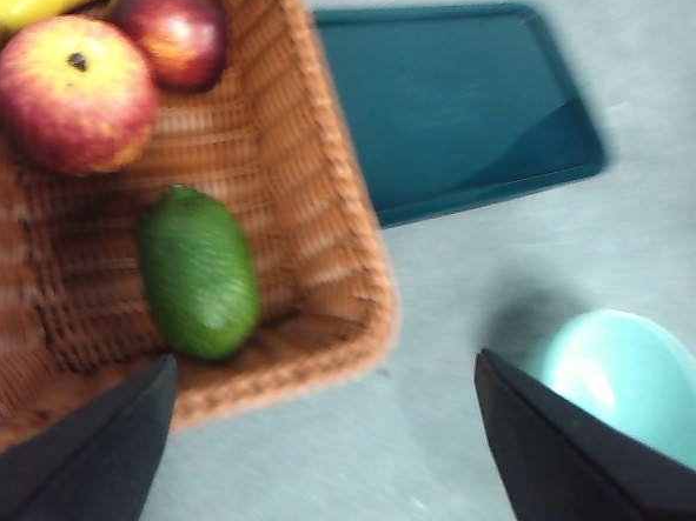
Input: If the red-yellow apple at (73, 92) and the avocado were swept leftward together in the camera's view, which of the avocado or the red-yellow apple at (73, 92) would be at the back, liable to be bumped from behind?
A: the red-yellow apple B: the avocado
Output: B
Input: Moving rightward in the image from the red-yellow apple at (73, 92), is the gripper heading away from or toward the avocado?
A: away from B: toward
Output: B
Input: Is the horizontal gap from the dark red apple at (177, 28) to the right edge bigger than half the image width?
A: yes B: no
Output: A
